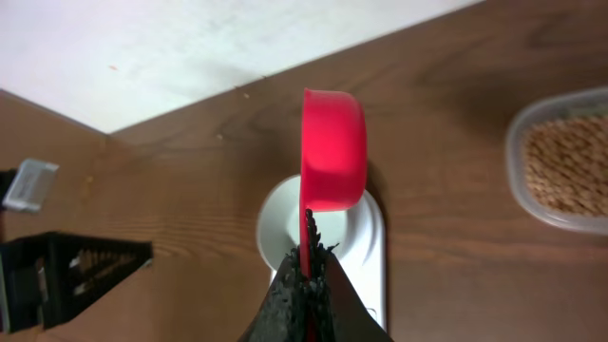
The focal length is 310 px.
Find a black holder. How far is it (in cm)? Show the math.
Position in the image: (62, 269)
Edge pixels: (71, 234), (79, 312)
Size in the image = √((79 − 71)² + (312 − 234)²) = 78 px
True size ≈ 5.8 cm
Depth = focal length × true size / size in the image = 310 × 5.8 / 78 = 23.1 cm
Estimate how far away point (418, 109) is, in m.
0.417
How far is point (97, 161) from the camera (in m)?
0.914
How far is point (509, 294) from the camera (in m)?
0.296
